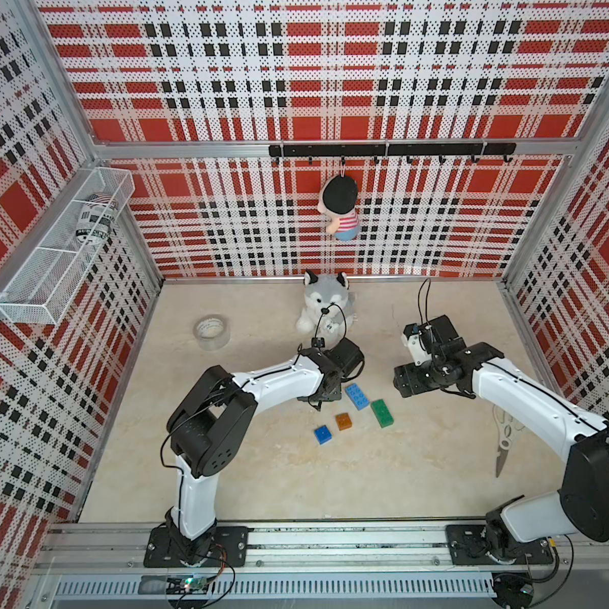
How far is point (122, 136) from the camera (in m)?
0.90
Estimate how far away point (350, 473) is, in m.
0.85
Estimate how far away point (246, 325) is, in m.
1.12
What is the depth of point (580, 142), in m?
0.90
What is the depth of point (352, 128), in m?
0.90
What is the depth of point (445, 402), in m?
0.95
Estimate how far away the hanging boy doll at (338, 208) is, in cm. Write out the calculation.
Edge pixels: (338, 175), (338, 240)
True size: about 16.9 cm
Apparent size = 240 - 175 = 65 px
Focal length: about 370 px
Depth = focal length * true size / apparent size = 370 * 16.9 / 65 = 96.2 cm
